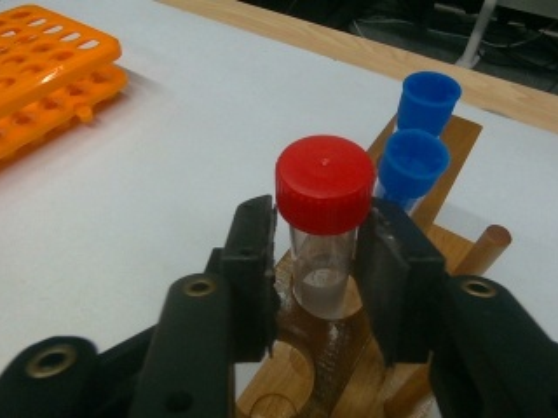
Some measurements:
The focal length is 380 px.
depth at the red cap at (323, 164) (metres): 0.07
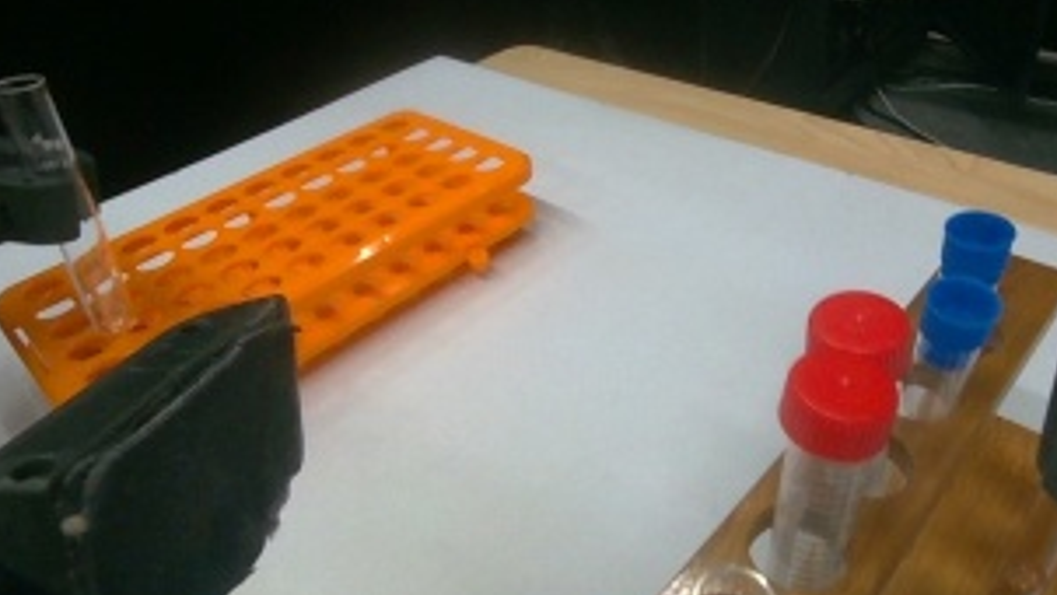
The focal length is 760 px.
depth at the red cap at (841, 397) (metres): 0.14
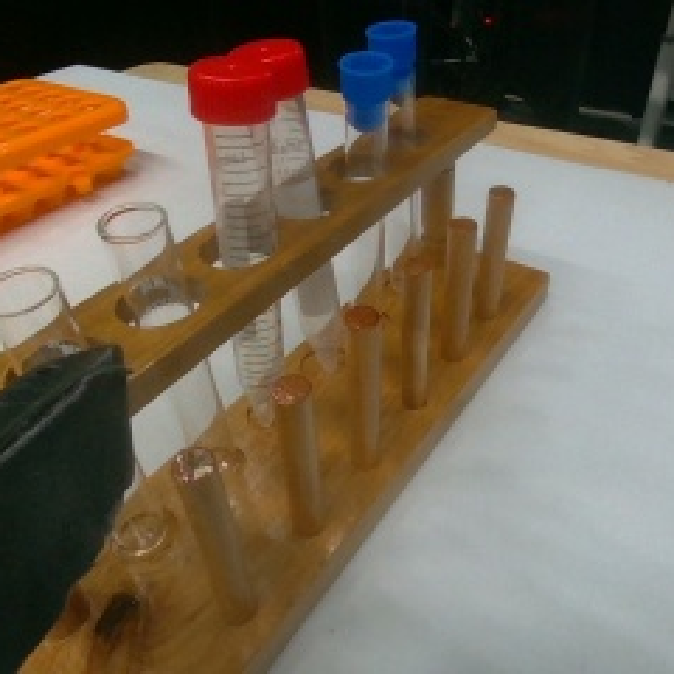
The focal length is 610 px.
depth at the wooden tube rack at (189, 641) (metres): 0.16
